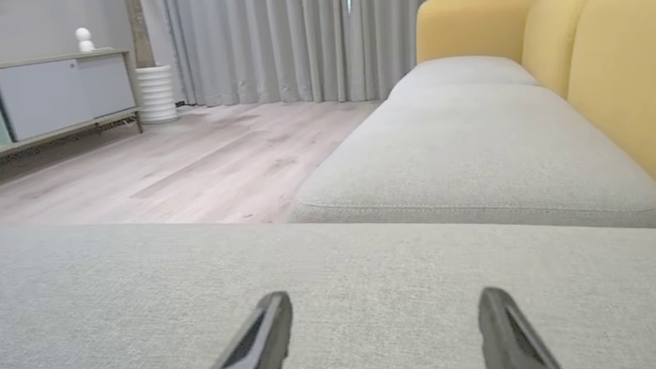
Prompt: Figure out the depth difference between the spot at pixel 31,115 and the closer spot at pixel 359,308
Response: It's 209.3 cm farther away.

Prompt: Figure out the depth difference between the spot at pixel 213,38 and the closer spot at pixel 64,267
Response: It's 355.5 cm farther away.

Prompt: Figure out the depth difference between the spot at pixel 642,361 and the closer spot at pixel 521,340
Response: It's 15.0 cm farther away.

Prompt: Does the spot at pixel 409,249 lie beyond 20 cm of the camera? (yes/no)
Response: yes

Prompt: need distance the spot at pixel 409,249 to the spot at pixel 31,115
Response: Looks like 249.6 cm.

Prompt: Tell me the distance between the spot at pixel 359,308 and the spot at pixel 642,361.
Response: Approximately 17.4 cm.

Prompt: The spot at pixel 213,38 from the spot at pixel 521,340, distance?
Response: My estimate is 417.0 cm.

